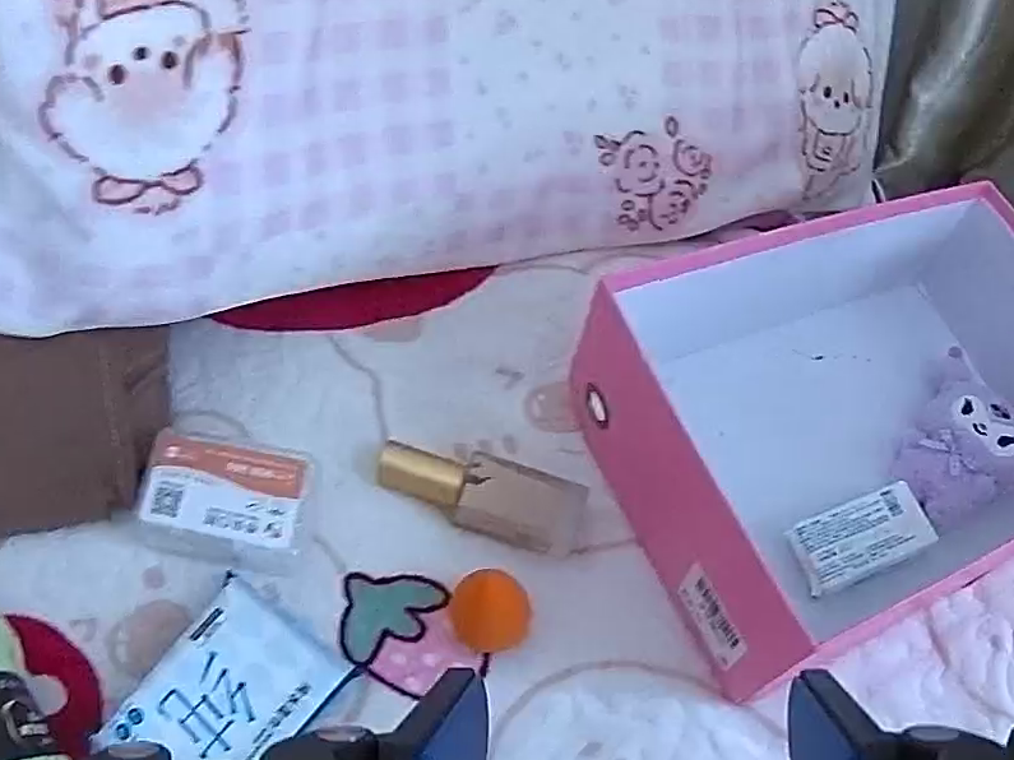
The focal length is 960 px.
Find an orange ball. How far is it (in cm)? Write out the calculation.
Location: (487, 605)
Endpoints: (448, 611), (531, 611)
Size in pixels = 531 - 448 = 83 px
True size ≈ 4.0 cm
Depth = focal length * true size / size in pixels = 960 * 4.0 / 83 = 46.3 cm
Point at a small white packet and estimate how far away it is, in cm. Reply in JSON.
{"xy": [246, 680], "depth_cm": 42.5}
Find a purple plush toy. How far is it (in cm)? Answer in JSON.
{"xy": [969, 449], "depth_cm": 55.7}
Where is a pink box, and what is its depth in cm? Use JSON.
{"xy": [749, 380], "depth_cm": 58.6}
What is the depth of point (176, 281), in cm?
41.5
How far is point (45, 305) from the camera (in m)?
0.392
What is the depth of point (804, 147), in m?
0.632
